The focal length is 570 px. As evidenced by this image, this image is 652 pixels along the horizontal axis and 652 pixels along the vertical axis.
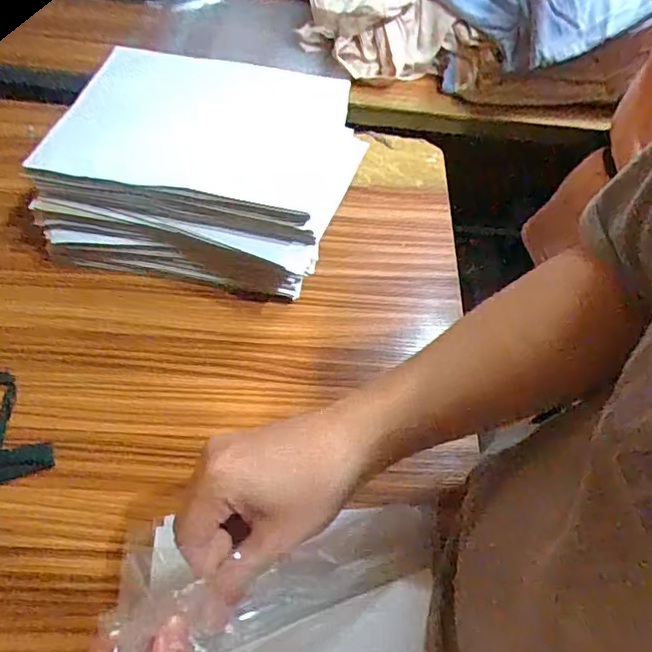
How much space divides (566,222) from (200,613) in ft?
2.151

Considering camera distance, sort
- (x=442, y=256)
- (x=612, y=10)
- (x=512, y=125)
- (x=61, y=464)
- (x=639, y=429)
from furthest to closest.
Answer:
(x=512, y=125)
(x=612, y=10)
(x=442, y=256)
(x=61, y=464)
(x=639, y=429)

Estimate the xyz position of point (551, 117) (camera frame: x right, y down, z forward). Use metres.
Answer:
(0.314, -0.290, 0.791)

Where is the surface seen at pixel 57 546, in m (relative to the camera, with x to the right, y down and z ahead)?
(-0.204, 0.168, 0.432)

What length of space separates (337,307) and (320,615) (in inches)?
11.82

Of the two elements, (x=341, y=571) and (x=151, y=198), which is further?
(x=151, y=198)

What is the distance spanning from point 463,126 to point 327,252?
12.85 inches

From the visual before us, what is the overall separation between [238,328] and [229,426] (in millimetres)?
101

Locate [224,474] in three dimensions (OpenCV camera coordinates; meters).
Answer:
(-0.057, 0.084, 0.322)

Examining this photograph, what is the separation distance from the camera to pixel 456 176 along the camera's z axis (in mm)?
847

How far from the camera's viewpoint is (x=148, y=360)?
20.76 inches

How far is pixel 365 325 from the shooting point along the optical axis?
0.570 metres

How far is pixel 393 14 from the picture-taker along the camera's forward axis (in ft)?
2.489

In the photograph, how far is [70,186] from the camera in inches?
19.38

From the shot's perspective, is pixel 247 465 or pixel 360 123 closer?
pixel 247 465

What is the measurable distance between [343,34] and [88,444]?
2.007 feet

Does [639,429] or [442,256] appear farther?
[442,256]

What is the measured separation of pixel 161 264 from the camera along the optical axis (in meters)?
0.558

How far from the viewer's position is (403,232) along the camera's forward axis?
647mm

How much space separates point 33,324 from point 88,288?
61 mm

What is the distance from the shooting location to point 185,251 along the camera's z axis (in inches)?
21.06

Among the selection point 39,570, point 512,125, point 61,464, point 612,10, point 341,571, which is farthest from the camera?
point 512,125

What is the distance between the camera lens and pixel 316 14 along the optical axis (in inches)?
30.71
